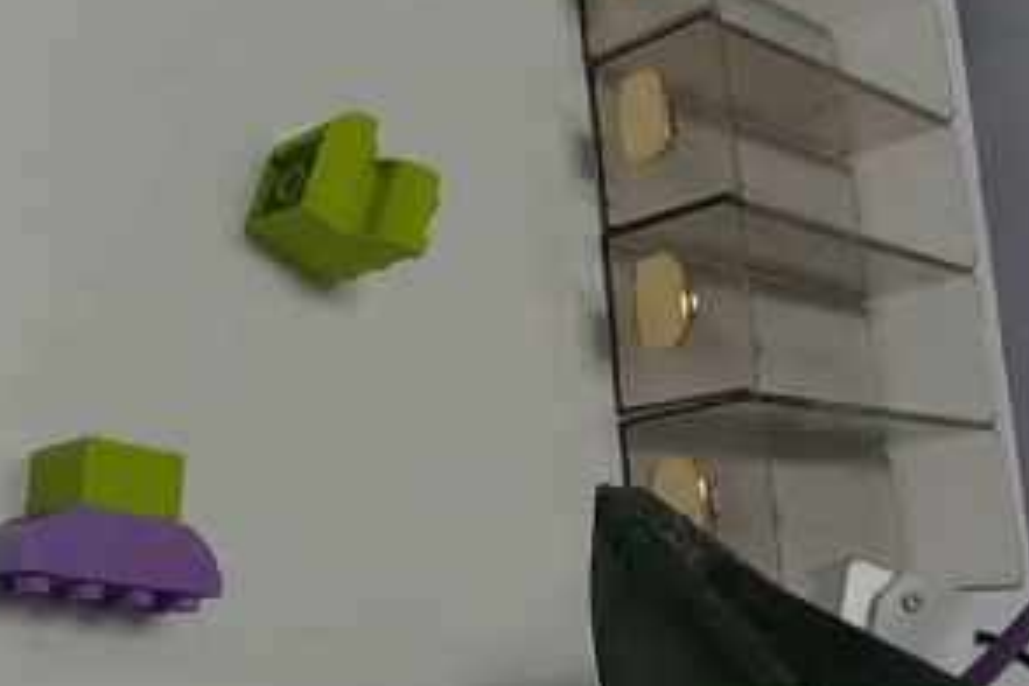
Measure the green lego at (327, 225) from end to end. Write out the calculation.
Actual size ≈ 4.8 cm
Edges: (292, 265), (388, 157)
Size in pixels = √((388 - 292)² + (265 - 157)²) = 144 px
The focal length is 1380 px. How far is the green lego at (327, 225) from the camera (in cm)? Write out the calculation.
Depth = focal length · actual size / size in pixels = 1380 · 4.8 / 144 = 46.0 cm
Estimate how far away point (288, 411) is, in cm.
45.8
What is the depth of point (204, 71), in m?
0.463
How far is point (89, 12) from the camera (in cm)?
43.7
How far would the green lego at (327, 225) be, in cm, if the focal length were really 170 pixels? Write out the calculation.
Depth = focal length · actual size / size in pixels = 170 · 4.8 / 144 = 5.7 cm
